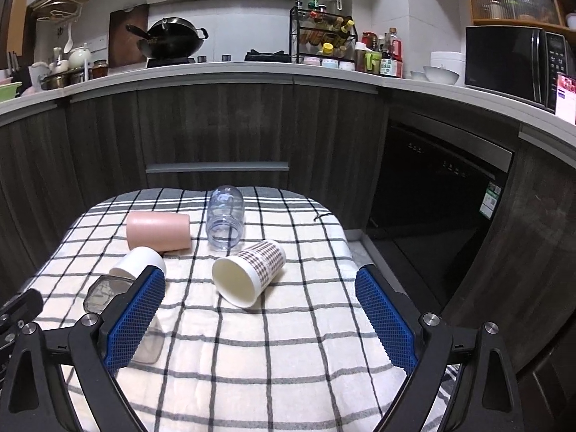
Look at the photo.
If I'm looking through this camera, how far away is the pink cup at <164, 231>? Approximately 37.1cm.
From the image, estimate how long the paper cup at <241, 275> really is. Approximately 10.4cm.
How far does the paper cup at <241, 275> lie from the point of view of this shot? Approximately 29.0cm.
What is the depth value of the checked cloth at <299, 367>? Approximately 22.3cm.
